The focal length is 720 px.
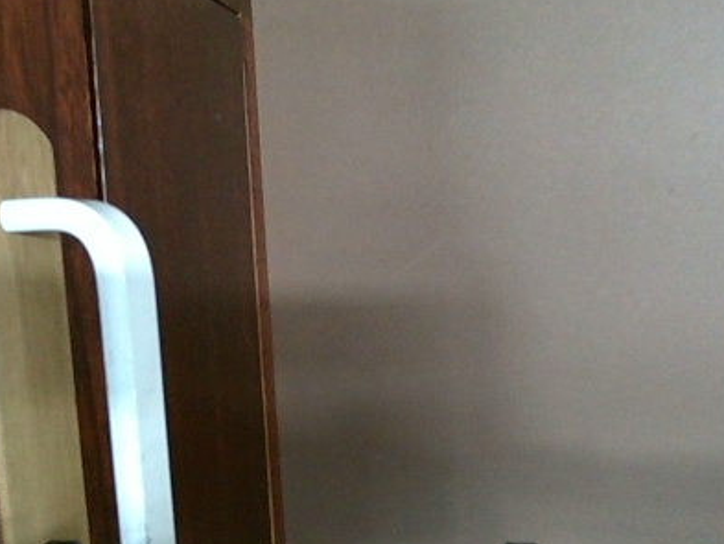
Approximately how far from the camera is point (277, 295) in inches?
12.37

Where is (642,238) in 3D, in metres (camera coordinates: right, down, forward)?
(0.104, -0.012, 0.269)

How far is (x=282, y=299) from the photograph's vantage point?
313 mm

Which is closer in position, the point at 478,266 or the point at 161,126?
the point at 161,126

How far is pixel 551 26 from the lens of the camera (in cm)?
27.3

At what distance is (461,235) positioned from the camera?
0.288m

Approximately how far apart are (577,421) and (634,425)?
21 mm

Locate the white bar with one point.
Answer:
[139,450]

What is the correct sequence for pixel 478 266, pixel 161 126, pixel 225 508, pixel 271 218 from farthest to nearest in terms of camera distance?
1. pixel 271 218
2. pixel 478 266
3. pixel 225 508
4. pixel 161 126

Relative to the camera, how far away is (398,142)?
29.3cm

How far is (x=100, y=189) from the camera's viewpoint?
0.666ft

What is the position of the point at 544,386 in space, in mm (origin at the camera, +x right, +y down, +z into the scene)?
(72, 45, 283)

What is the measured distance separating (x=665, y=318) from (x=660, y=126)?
0.070m

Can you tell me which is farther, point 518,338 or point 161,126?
point 518,338

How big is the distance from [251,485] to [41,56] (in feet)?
0.598

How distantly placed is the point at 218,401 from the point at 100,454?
74mm

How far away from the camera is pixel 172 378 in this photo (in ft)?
0.765

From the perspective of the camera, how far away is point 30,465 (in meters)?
0.164
